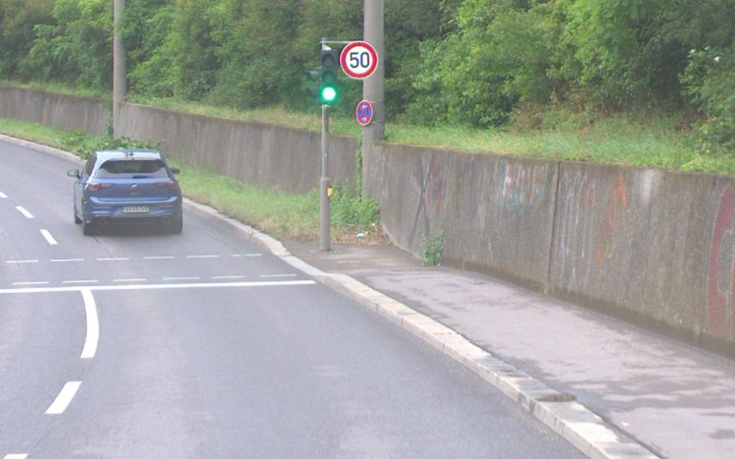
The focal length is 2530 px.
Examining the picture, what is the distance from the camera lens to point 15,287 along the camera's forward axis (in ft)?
108

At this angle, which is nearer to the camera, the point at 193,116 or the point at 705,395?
the point at 705,395

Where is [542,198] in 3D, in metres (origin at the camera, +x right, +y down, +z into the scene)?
(2.15, -0.38, 31.16)

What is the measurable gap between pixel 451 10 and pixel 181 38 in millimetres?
28060

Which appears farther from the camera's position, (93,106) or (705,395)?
(93,106)

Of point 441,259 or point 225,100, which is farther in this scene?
point 225,100

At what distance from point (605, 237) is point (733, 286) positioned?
6.11 metres

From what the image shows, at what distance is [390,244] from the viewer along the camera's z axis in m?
39.4

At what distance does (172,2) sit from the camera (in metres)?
71.7

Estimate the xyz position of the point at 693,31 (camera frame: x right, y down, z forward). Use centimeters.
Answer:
(355, -214, 2762)

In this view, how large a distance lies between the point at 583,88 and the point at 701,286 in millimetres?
15601

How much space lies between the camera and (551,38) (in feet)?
122

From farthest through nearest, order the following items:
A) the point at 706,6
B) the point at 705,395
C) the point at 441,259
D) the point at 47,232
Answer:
the point at 47,232 > the point at 441,259 > the point at 706,6 > the point at 705,395

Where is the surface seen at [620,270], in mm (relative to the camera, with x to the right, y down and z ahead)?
(2629, 425, 26280)

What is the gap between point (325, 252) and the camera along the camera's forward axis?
38359mm

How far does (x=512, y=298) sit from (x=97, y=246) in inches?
534

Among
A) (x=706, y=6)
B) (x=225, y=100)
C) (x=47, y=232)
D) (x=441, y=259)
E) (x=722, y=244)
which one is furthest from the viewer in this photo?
(x=225, y=100)

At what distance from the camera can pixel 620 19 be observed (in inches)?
1276

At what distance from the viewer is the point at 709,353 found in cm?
2027

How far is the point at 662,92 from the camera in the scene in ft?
111

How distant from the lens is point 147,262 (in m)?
37.2

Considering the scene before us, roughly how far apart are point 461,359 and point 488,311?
4.59 metres

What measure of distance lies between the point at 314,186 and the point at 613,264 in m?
22.3
